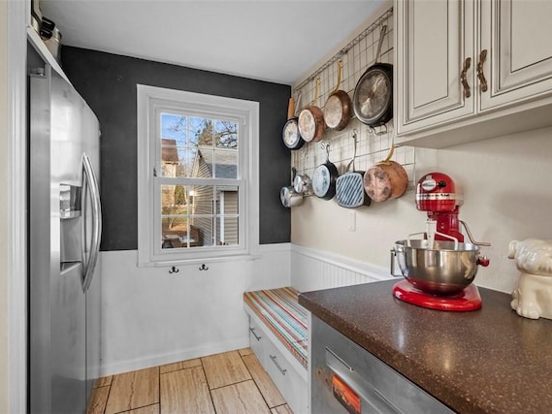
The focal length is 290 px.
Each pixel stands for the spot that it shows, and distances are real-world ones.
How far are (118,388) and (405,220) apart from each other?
7.26ft

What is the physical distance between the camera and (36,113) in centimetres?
112

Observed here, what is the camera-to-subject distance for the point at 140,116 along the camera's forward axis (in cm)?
223

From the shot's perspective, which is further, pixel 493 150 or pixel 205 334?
pixel 205 334

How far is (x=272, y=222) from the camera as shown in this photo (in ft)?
8.93

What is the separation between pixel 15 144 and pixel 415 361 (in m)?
1.49

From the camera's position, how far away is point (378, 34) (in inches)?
68.1

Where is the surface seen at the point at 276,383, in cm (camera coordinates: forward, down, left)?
(200, 122, -1)

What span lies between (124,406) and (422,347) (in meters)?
1.97

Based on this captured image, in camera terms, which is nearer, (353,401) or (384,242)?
(353,401)

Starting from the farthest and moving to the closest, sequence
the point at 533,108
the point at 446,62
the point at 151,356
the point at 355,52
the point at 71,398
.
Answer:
the point at 151,356
the point at 355,52
the point at 71,398
the point at 446,62
the point at 533,108

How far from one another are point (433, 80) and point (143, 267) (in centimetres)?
222

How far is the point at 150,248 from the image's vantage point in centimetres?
228

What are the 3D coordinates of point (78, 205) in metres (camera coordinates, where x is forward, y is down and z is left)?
(1.43, -0.01, 1.00)

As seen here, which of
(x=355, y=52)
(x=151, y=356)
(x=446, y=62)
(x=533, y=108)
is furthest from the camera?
(x=151, y=356)

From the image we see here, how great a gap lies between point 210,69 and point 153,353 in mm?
2385

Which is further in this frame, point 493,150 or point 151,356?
point 151,356

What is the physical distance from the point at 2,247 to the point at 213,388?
1.57 metres

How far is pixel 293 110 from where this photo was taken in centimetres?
250

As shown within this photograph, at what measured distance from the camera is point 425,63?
3.55ft

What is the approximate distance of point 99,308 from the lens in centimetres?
205

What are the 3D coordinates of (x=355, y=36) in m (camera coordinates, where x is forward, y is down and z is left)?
(1.92, -1.13, -0.53)

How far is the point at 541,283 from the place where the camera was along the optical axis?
85cm
